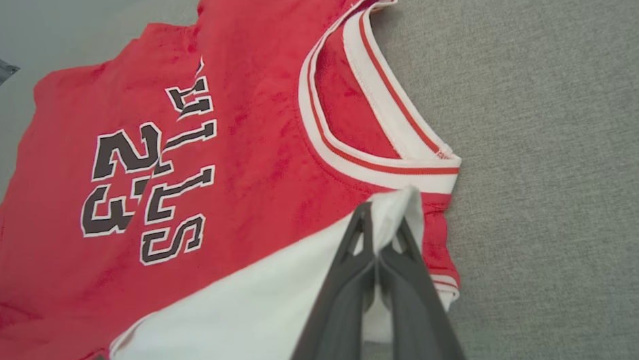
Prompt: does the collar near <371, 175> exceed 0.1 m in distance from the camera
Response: yes

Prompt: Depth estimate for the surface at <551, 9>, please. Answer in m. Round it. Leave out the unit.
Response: 0.18

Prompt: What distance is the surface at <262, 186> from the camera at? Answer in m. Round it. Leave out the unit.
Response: 0.22

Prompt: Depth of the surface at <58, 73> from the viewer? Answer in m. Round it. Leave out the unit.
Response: 0.38

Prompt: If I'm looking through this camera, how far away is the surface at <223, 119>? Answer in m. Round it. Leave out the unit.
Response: 0.23

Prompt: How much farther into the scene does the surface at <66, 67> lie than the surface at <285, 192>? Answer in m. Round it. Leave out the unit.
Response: 0.21

